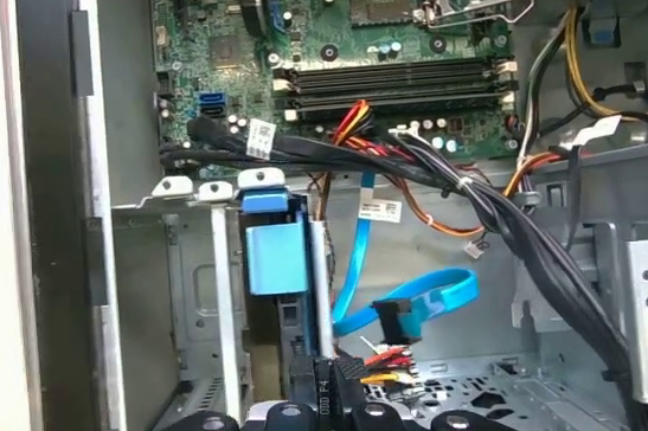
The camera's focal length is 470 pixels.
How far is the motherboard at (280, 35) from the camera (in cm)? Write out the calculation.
Real span ≈ 24.4 cm
Endpoints: (154, 35), (509, 35)
Apparent span = 509 - 154 = 355 px
Depth = focal length · real span / apparent span = 470 · 24.4 / 355 = 32.3 cm
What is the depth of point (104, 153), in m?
0.17
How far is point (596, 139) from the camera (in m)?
0.24
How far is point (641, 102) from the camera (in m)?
0.33
